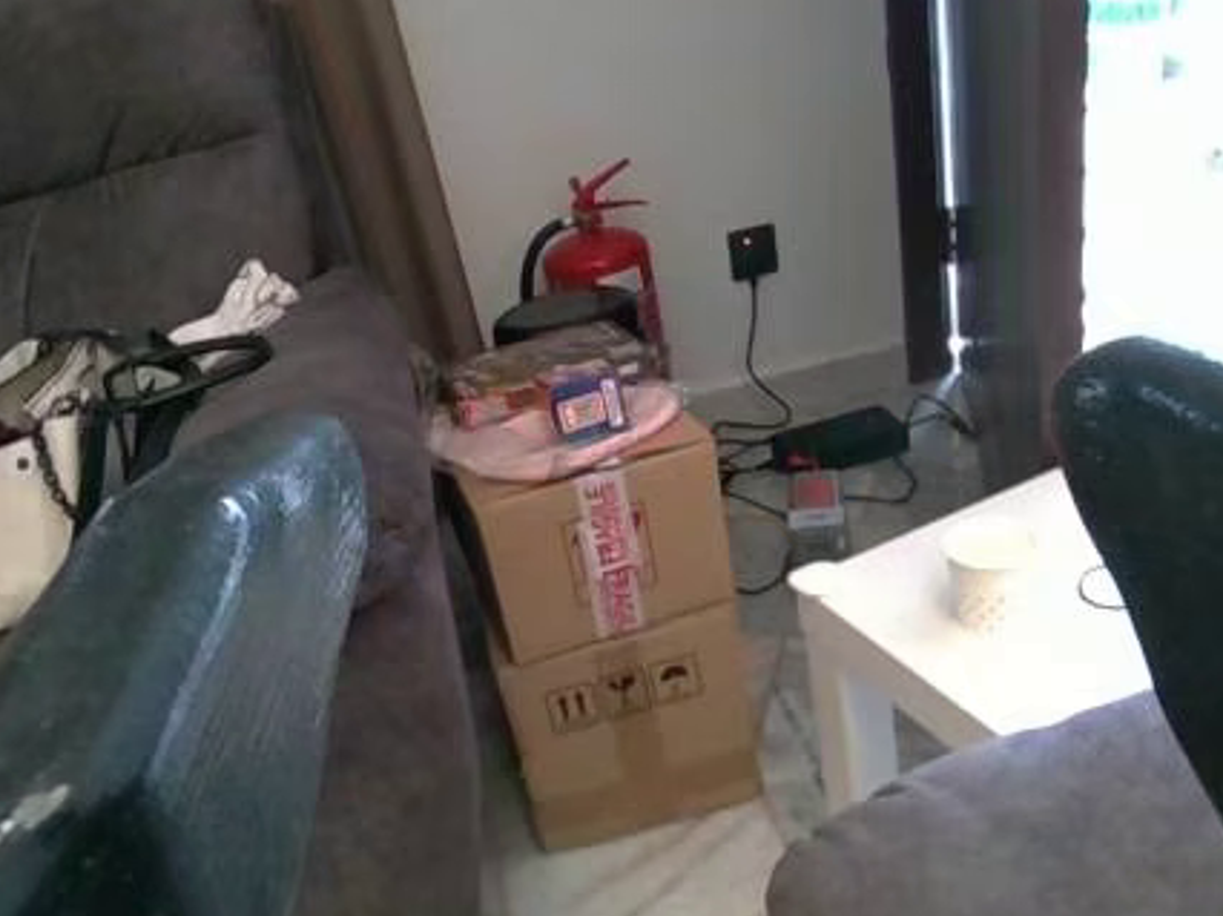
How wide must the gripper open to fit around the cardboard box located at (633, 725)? The cardboard box located at (633, 725) measures 23.4 centimetres across.
